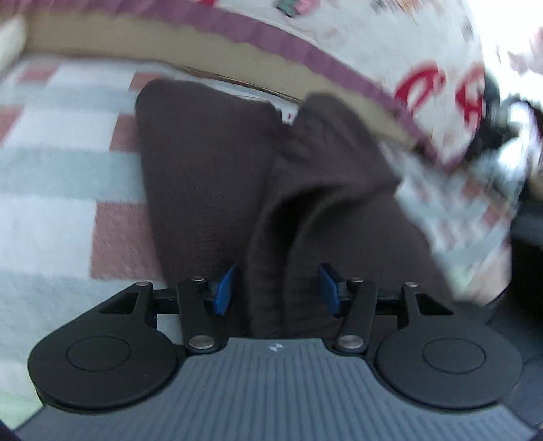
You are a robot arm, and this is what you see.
| greater camera distance (the checked bed blanket seen at [61, 170], point [291, 71]) | Point [291, 71]. |
| greater camera distance (point [108, 332], point [62, 223]) | Point [62, 223]. |
| greater camera distance (point [380, 110], point [383, 305]) | Point [380, 110]. |
| greater camera distance (point [422, 167], point [359, 99]) | Point [422, 167]. |
